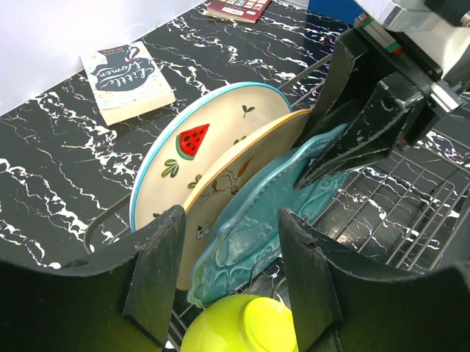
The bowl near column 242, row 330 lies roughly 11 centimetres from the fingertips.
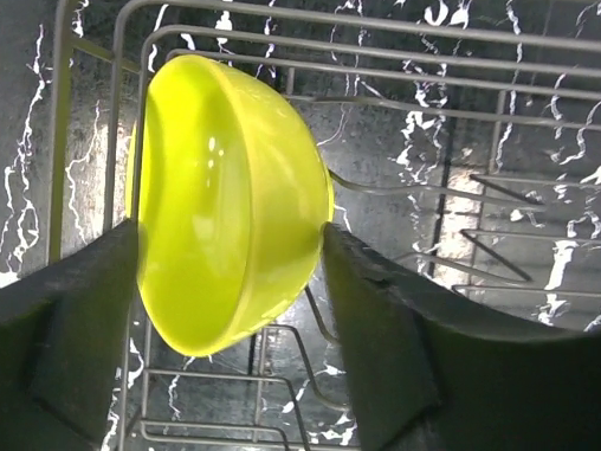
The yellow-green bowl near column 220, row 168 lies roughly 7 centimetres from the fingertips.
